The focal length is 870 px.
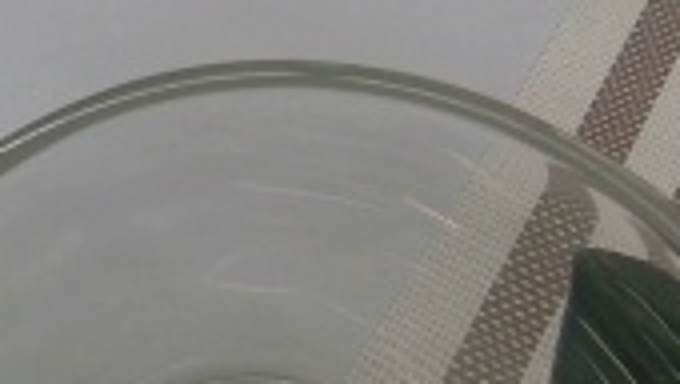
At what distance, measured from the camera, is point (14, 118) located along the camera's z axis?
0.180 meters

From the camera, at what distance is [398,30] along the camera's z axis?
0.679ft

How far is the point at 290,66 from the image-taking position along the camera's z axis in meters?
0.194

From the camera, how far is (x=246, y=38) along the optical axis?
0.655 feet

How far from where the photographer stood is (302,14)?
206 millimetres

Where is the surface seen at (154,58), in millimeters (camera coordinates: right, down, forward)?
(-42, -30, 193)

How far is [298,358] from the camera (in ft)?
0.514

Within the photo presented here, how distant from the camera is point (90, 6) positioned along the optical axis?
19.8cm

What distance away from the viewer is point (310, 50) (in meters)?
0.201

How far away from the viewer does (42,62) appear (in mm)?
188
